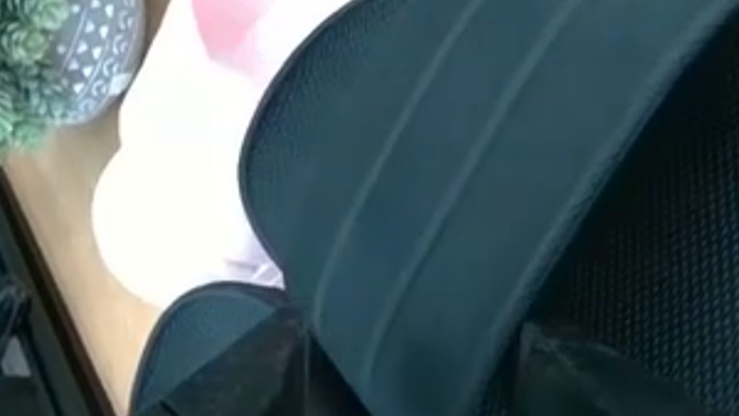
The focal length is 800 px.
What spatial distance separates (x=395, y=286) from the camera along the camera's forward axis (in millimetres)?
125

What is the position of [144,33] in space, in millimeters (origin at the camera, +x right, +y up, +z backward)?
(-115, 89, -401)

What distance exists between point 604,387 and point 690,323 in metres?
0.051

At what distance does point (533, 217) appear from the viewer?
0.109 m

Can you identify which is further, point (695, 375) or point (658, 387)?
point (695, 375)

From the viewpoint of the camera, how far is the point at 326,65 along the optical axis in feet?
0.556

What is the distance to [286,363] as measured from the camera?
3.31 inches

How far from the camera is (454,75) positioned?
13.4 centimetres

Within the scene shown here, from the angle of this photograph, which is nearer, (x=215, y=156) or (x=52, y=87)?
(x=215, y=156)

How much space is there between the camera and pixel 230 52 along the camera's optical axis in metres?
0.262

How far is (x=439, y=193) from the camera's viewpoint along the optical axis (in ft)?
0.411

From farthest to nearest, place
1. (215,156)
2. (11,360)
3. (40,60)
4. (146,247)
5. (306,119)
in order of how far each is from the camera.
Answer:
(11,360)
(40,60)
(146,247)
(215,156)
(306,119)

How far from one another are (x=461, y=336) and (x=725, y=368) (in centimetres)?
4.2

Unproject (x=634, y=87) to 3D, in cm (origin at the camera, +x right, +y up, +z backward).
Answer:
(3.4, 1.6, -10.5)

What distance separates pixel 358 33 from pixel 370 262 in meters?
0.055

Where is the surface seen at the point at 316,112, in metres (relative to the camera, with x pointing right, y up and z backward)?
(-0.011, 0.020, -0.167)

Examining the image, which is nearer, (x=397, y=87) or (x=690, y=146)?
(x=690, y=146)

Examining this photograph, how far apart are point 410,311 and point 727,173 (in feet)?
0.173

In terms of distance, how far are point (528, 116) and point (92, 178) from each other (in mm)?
341

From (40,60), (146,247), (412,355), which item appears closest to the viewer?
(412,355)

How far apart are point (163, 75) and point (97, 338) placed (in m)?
0.159

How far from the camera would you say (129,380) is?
0.353 m

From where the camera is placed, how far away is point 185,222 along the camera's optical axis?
0.274 meters
